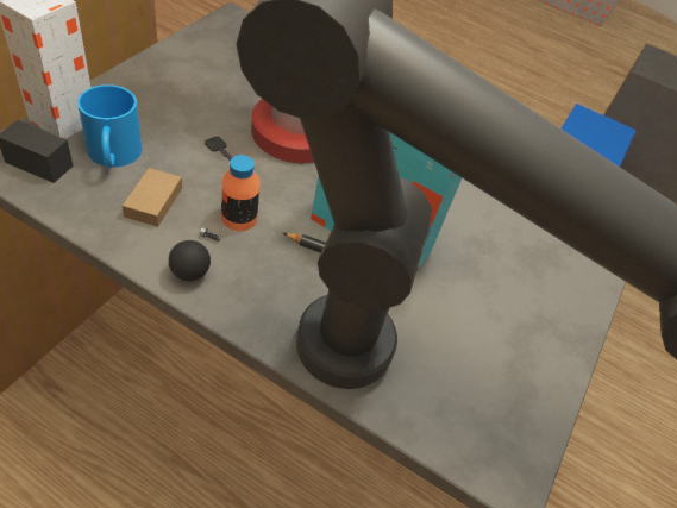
Estimate the distance from the camera to the spot at pixel (45, 104).
about 84.9 centimeters
Is the bottle located at (240, 194) farther from the camera than the spot at pixel (4, 52), or is it the other way around?
the spot at pixel (4, 52)
Is the box located at (46, 55) less than 200 centimeters out from the lens? (yes/no)
yes
What's the z-distance of the block located at (35, 151) from the camera?
about 80.4 centimeters
Please verify whether the lens is less than 20 centimeters from the spot at pixel (533, 157). (yes/no)
no
Range to the spot at pixel (234, 213)?
about 80.7 centimeters
The spot at pixel (393, 342) vs the spot at pixel (365, 133): is the first one farther from the camera? (yes/no)
yes
How far is the spot at pixel (377, 144) from where the picture was taken?
about 49.2 centimeters
